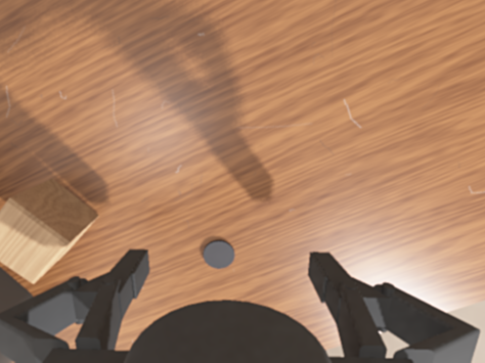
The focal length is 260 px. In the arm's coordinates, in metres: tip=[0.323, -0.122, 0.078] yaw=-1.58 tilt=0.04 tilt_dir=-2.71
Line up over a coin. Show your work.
Coin: at (218, 254)
Where the gripper would land: (227, 239)
Error right in the image ≈ -0.005 m
Error up in the image ≈ -0.009 m
Image right, in the arm's axes = (cos(yaw), sin(yaw)) = (cos(-1.58), sin(-1.58)) = (-0.009, -1.000)
Image up, in the arm's axes = (-sin(yaw), cos(yaw)) = (1.000, -0.009)
Move = error right * image right + error up * image up = -0.005 * (-0.009, -1.000) + (-0.009) * (1.000, -0.009) = (-0.009, 0.005) m
Goal = tip + move = (0.323, -0.122) + (-0.009, 0.005) = (0.314, -0.117) m
Distance to move = sqrt((-0.009)^2 + 0.005^2) = 0.010 m
Already lined up (within 0.02 m)? 0.010 < 0.02, so yes
